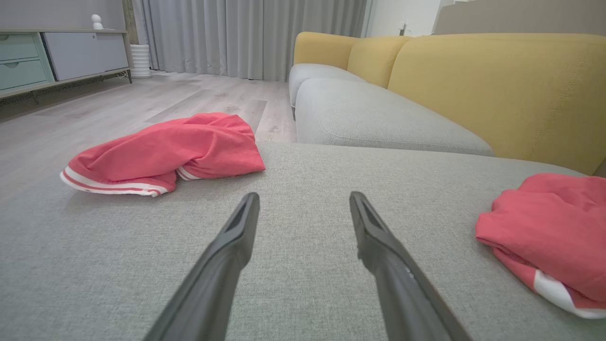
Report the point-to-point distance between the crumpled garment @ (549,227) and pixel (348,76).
1691 mm.
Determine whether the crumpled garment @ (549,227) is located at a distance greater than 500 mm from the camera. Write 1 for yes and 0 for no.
0
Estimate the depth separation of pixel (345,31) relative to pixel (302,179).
2959 mm.
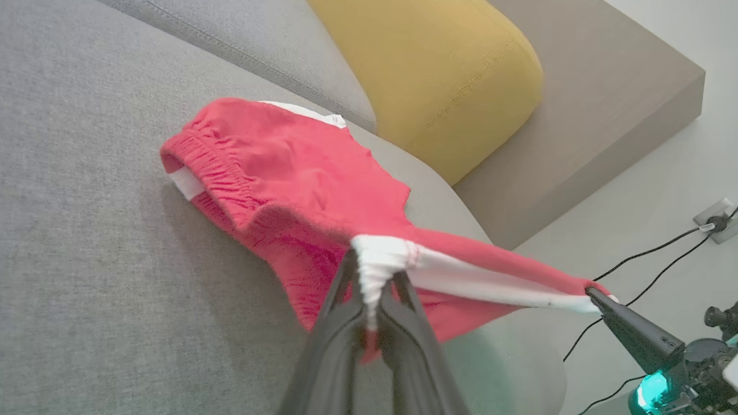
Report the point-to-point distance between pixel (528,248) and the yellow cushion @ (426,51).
692 mm.
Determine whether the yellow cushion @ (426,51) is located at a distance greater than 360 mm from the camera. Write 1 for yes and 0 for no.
1
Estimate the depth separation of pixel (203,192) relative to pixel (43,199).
49 mm.
